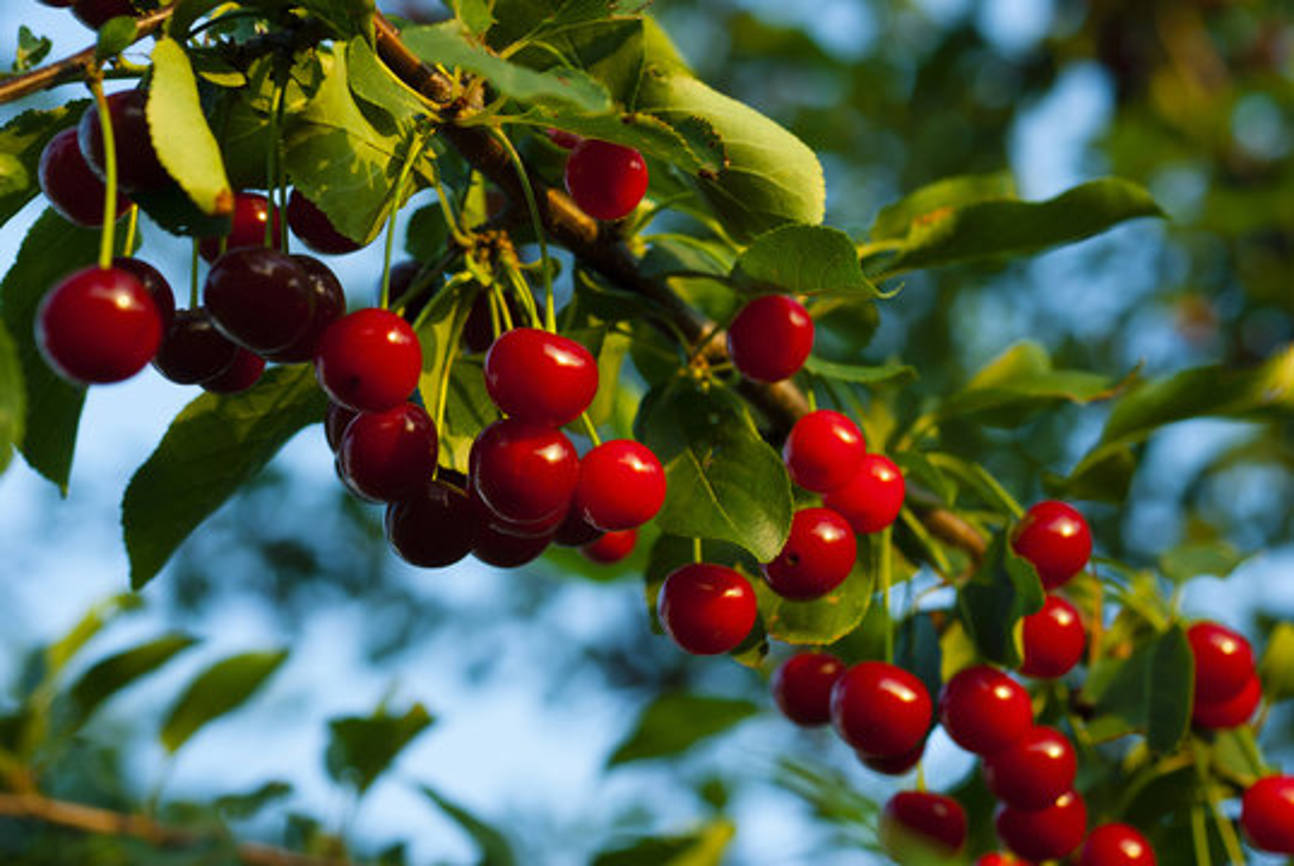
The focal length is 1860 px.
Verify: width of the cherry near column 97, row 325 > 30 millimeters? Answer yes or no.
No.
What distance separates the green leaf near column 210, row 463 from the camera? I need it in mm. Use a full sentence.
Seen from the camera, the green leaf near column 210, row 463 lies at a depth of 337 millimeters.
